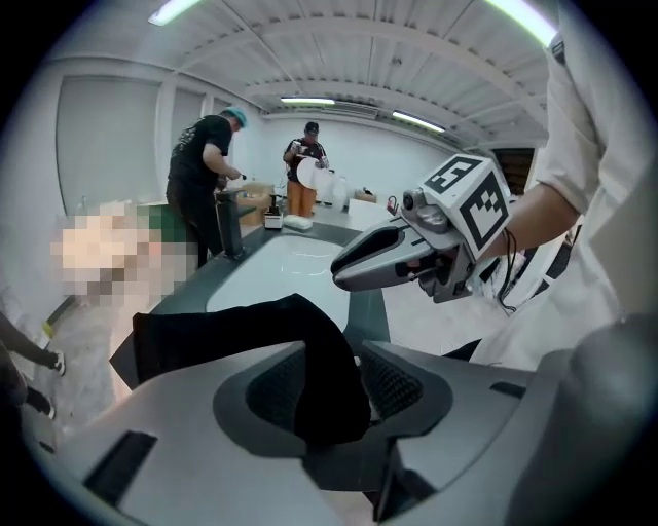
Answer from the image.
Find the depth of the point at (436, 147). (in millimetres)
3205
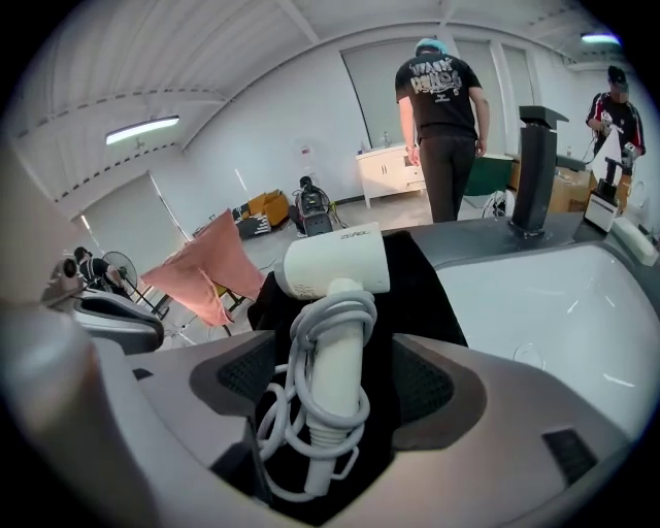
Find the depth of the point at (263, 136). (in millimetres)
2310
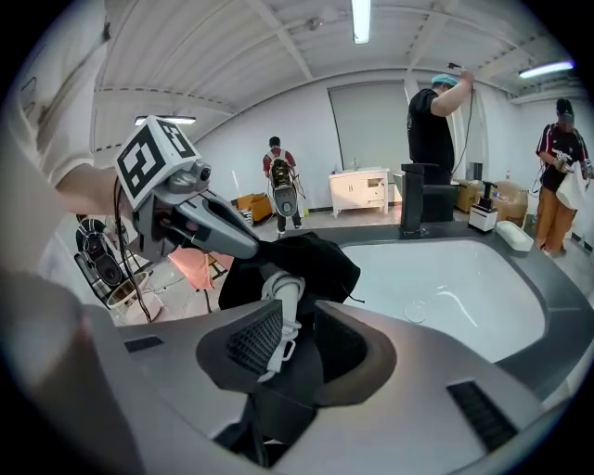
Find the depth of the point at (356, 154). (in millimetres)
2444
